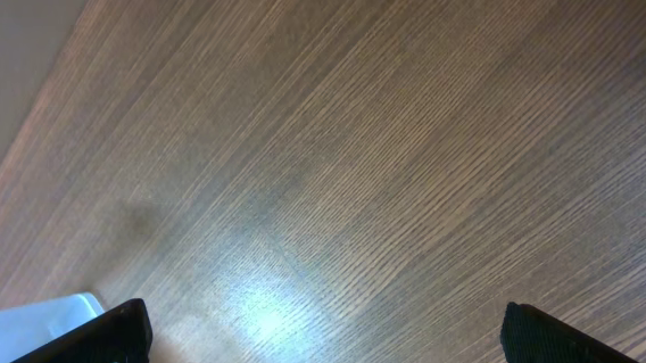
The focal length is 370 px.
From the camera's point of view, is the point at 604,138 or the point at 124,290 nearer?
the point at 604,138

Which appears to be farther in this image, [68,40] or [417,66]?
[68,40]

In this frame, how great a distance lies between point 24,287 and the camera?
1.368ft

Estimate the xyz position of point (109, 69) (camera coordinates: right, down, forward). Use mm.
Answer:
(-202, -106, 355)

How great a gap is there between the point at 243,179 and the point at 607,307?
262mm

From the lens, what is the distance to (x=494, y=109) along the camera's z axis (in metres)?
0.231

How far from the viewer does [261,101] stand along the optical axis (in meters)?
0.294

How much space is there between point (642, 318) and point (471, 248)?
0.099 metres

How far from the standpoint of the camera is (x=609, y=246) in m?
0.209

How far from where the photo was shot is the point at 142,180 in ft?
1.130

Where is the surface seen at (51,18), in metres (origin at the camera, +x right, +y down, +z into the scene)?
(-0.276, -0.166, 0.383)

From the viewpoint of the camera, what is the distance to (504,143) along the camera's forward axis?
22.9cm

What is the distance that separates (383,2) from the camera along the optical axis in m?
0.255

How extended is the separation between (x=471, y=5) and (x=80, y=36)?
0.362 meters

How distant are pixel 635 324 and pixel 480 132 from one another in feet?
0.468

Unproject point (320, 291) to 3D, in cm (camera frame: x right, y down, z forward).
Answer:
(-0.2, 8.4, 28.0)

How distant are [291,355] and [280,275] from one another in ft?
0.210

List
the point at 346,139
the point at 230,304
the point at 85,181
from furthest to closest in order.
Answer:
the point at 85,181, the point at 230,304, the point at 346,139

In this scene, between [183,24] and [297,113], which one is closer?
[297,113]

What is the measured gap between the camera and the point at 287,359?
11.55 inches

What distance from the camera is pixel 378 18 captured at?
257 mm

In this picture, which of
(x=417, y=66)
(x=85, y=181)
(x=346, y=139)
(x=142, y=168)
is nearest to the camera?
(x=417, y=66)

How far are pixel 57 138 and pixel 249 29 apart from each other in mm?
246
